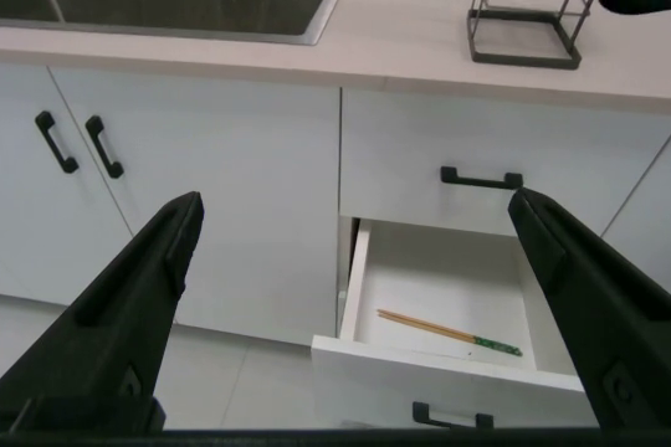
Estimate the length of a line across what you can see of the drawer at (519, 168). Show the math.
True size ≈ 37.8 cm
Edges: (342, 154), (639, 179)
Apparent size = √((639 − 342)² + (179 − 154)²) = 298 px
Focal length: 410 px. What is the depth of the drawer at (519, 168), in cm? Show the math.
Depth = focal length × true size / apparent size = 410 × 37.8 / 298 = 52.0 cm
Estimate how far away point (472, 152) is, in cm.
51.7
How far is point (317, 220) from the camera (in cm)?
64.9
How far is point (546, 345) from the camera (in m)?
0.639
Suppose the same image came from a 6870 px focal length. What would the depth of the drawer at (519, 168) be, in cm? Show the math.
Depth = focal length × true size / apparent size = 6870 × 37.8 / 298 = 871.4 cm
